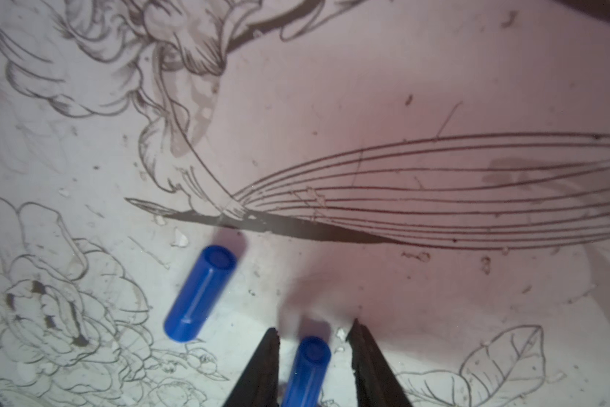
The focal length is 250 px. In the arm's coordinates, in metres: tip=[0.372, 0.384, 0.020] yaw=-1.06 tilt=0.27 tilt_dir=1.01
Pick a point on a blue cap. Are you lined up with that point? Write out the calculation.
Blue cap: pixel (216, 263)
Spot straight below the gripper: (313, 337)
Offset right in the picture ≈ -0.033 m
Offset up in the picture ≈ 0.031 m
Picture right, in the arm's axes = (cos(yaw), sin(yaw)) = (cos(-1.06), sin(-1.06)) = (0.489, -0.872)
Picture up, in the arm's axes = (-sin(yaw), cos(yaw)) = (0.872, 0.489)
Move = offset right * picture right + offset up * picture up = -0.033 * (0.489, -0.872) + 0.031 * (0.872, 0.489) = (0.011, 0.044) m
Target = tip + move = (0.372, 0.384) + (0.011, 0.044) = (0.383, 0.428) m
Length of the move = sqrt(0.011^2 + 0.044^2) = 0.045 m
Lined up (within 0.02 m)? 0.045 >= 0.02, so no
